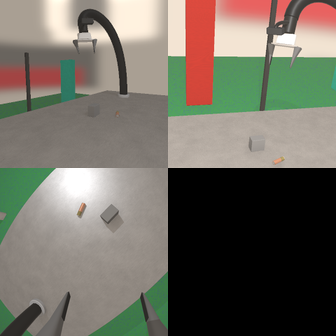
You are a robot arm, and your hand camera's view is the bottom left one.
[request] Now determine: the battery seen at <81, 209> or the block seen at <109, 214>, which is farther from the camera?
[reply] the battery
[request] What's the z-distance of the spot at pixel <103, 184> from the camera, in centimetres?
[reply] about 40.8 centimetres
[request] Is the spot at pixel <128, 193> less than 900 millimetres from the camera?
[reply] yes
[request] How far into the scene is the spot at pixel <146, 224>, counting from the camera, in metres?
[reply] about 0.386 metres
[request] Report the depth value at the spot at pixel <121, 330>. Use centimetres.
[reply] about 134.2 centimetres
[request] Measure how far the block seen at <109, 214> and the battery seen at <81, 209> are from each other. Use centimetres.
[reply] about 11.3 centimetres
